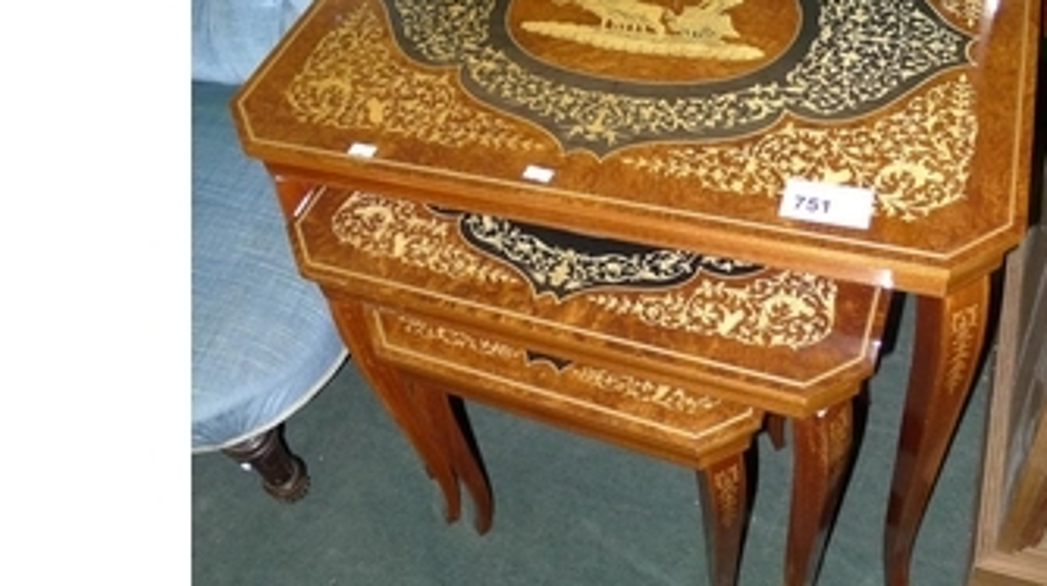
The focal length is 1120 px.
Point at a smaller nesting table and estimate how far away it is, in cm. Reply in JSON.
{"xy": [600, 355], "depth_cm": 80.7}
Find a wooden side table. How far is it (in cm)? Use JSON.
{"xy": [684, 98], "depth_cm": 80.1}
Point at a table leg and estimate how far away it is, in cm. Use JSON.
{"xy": [932, 415], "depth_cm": 85.1}
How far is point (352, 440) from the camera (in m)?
1.295
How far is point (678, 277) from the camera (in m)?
0.839
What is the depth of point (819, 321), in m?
0.801
